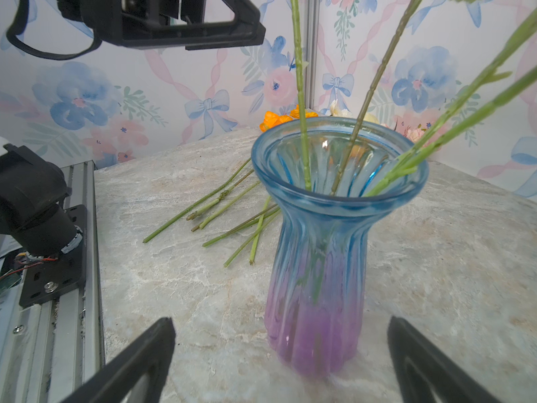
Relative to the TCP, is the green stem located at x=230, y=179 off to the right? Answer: No
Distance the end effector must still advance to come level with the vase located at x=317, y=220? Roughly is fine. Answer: 0.04 metres
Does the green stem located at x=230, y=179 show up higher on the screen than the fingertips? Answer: Yes
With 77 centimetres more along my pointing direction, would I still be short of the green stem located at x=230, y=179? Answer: No
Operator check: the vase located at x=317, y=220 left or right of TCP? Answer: Right
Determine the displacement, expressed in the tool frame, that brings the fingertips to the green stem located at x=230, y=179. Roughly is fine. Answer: 0.11 metres left, 0.10 metres down and 0.42 metres forward
